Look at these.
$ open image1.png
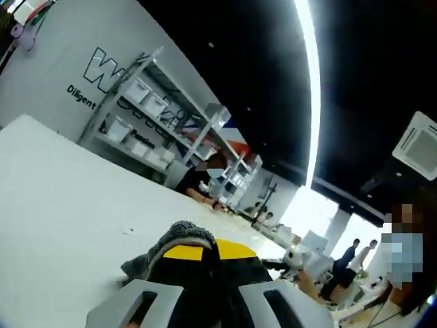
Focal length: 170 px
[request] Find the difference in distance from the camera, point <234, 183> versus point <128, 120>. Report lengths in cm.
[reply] About 202 cm.
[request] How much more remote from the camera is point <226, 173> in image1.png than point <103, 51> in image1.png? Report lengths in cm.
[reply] About 250 cm.
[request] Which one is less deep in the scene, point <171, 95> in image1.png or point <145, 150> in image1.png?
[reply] Point <145, 150> in image1.png.
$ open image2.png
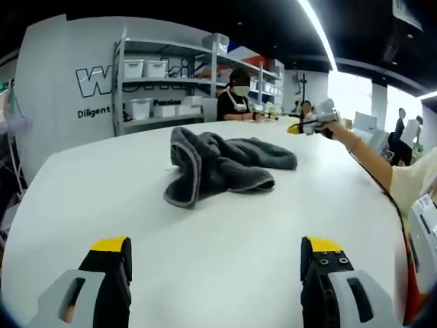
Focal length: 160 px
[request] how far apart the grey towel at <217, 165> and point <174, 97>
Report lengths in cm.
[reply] About 279 cm.
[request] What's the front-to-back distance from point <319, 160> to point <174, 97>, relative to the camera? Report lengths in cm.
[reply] About 215 cm.
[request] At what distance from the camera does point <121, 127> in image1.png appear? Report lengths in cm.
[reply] About 187 cm.
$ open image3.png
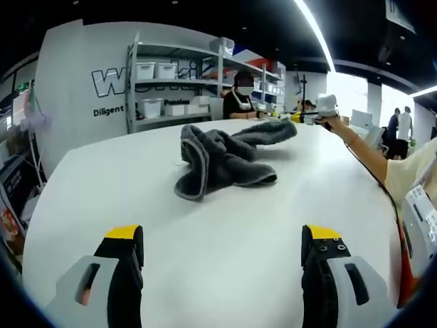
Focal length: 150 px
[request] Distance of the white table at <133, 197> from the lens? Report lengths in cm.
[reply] About 26 cm.
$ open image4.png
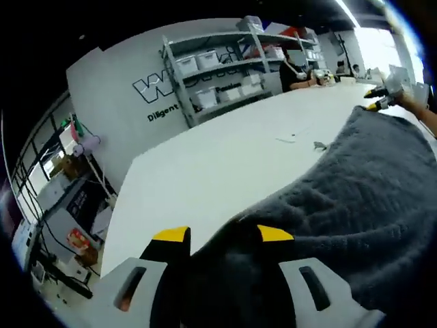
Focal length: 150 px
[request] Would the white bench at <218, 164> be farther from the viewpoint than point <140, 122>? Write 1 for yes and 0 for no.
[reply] 0
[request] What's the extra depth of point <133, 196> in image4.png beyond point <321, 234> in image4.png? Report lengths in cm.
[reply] About 21 cm.
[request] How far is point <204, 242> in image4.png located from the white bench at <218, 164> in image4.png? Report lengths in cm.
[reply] About 18 cm.
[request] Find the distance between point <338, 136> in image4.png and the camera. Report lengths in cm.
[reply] About 24 cm.
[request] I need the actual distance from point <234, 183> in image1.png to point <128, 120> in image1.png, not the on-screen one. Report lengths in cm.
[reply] About 297 cm.
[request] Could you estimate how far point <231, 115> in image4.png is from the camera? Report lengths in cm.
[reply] About 74 cm.
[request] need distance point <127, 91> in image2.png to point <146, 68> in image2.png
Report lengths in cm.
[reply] About 62 cm.
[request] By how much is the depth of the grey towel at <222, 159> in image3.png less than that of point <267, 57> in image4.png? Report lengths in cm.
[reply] 193 cm.
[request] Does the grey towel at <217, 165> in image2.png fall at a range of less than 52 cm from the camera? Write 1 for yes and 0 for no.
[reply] 1
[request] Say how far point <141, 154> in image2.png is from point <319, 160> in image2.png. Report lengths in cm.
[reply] About 64 cm.
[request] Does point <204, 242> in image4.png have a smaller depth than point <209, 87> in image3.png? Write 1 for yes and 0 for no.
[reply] 1
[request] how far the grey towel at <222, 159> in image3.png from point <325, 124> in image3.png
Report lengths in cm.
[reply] About 42 cm.
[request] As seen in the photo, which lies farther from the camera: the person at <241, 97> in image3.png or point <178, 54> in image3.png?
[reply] Point <178, 54> in image3.png.
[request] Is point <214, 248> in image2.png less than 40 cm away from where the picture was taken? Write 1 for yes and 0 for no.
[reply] 1
